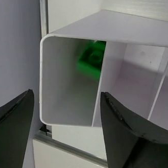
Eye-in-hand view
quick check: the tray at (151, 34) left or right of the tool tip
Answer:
right
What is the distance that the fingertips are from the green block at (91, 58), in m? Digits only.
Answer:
0.123
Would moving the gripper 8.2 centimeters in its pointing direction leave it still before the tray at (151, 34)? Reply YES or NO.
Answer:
NO.
